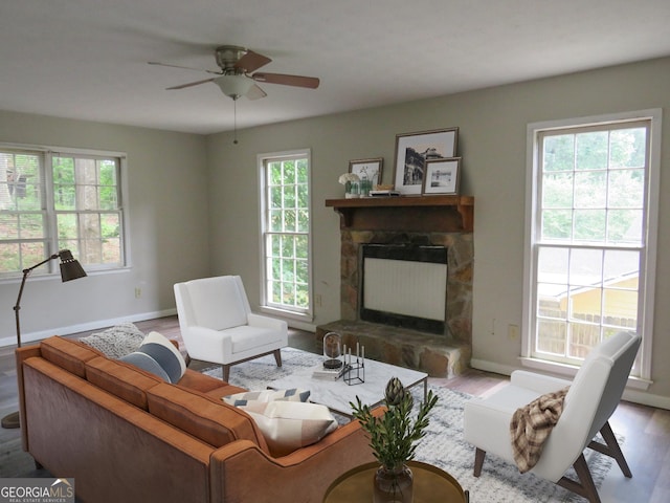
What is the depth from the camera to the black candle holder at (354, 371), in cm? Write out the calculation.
Edges: (357, 358), (357, 384)
Actual size parallel to the image plane: about 17.5 cm
Size in pixels = 384 - 358 = 26 px
Focal length: about 490 px
Distance from the camera = focal length * actual size / size in pixels = 490 * 17.5 / 26 = 329.8 cm
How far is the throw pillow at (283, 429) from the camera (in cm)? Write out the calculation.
Edges: (241, 407), (337, 425)
Actual size parallel to the image plane: about 34.9 cm
Size in pixels = sqrt((337 - 241)^2 + (425 - 407)^2) = 98 px
Distance from the camera = focal length * actual size / size in pixels = 490 * 34.9 / 98 = 174.5 cm
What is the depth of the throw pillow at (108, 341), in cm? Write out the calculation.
Edges: (85, 344), (137, 326)
Actual size parallel to the image plane: about 31.9 cm
Size in pixels = sqrt((137 - 85)^2 + (344 - 326)^2) = 55 px
Distance from the camera = focal length * actual size / size in pixels = 490 * 31.9 / 55 = 284.2 cm
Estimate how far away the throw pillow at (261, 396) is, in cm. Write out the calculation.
Edges: (223, 400), (310, 393)
Actual size parallel to the image plane: about 35.8 cm
Size in pixels = sqrt((310 - 223)^2 + (400 - 393)^2) = 87 px
Distance from the camera = focal length * actual size / size in pixels = 490 * 35.8 / 87 = 201.6 cm
